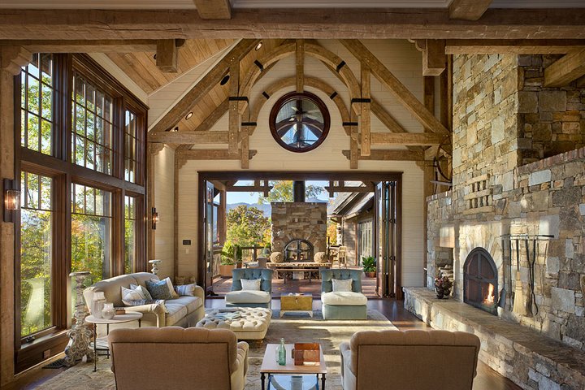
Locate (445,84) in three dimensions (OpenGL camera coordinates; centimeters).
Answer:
(332, 240, -1055)

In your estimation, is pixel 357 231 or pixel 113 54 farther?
pixel 357 231

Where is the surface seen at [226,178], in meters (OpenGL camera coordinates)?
(-1.54, 0.39, -11.35)

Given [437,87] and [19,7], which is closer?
[19,7]

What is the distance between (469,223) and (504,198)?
120cm

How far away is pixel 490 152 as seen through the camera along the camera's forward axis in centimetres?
657

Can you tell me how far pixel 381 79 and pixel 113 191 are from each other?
5748 mm

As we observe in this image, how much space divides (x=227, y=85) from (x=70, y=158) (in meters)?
5.08

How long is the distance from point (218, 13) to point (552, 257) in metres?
4.04

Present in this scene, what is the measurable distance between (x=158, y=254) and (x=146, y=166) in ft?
6.03

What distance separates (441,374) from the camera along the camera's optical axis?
3.66 meters

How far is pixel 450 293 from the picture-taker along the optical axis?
808 cm

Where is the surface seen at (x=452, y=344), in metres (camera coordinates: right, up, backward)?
(1.18, -1.11, -3.60)

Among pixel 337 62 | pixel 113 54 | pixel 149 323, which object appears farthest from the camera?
pixel 337 62

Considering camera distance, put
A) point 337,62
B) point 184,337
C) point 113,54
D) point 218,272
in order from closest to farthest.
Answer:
point 184,337
point 113,54
point 337,62
point 218,272

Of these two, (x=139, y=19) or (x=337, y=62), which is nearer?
(x=139, y=19)

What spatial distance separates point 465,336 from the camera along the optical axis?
3.61 m

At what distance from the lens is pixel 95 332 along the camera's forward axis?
552cm

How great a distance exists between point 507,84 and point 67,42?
201 inches

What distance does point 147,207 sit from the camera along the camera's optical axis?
369 inches

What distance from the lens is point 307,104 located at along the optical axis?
11211 millimetres

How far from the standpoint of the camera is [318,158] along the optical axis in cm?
1115

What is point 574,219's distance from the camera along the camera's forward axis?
15.3ft
